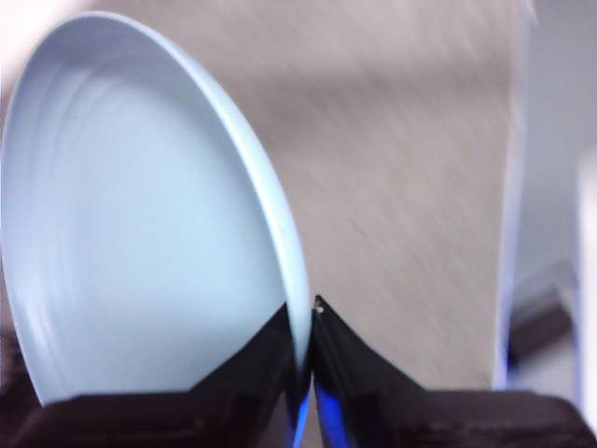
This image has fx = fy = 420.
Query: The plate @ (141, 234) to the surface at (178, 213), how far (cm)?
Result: ~2.7 centimetres
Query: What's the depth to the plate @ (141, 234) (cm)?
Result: ~17.7 centimetres
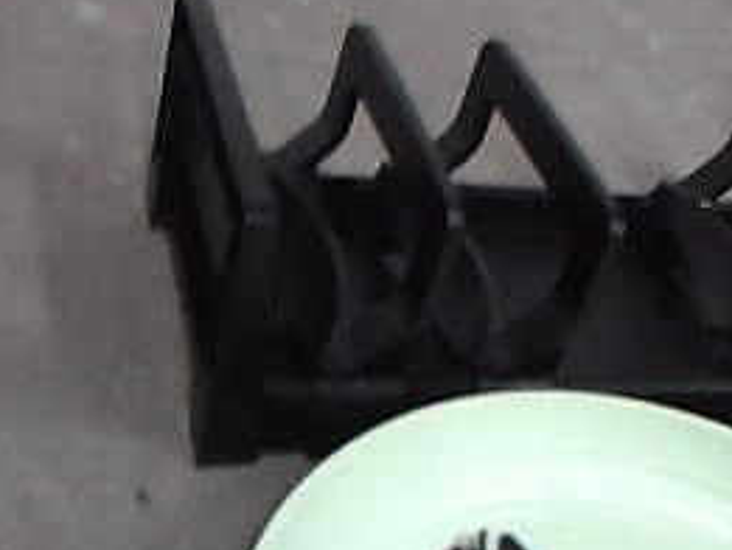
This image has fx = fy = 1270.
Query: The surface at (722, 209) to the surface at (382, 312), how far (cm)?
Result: ~17.7 centimetres
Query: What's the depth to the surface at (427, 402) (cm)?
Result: ~34.9 centimetres
